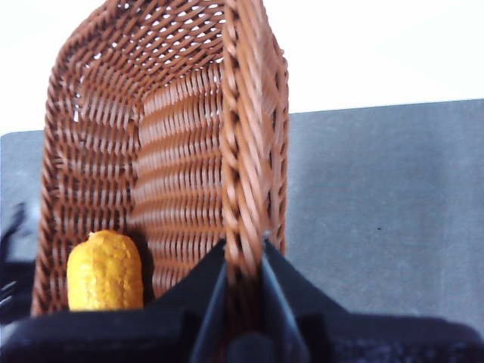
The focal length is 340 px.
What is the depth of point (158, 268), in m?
0.208
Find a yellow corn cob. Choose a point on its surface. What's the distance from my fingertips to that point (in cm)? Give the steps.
Where the fingertips would meet: at (247, 246), depth ≈ 13.4 cm
Yellow corn cob: at (104, 271), depth ≈ 19.6 cm
Ahead = object depth − fingertip depth = 19.6 − 13.4 = 6.2 cm
Right of the fingertips ≈ -8.2 cm
Down from the fingertips ≈ 2.6 cm
Distance = √(ahead² + right² + down²) = √(6.2² + (-8.2)² + 2.6²) = 10.6 cm
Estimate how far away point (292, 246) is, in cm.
56.2
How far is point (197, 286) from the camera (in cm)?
9.2
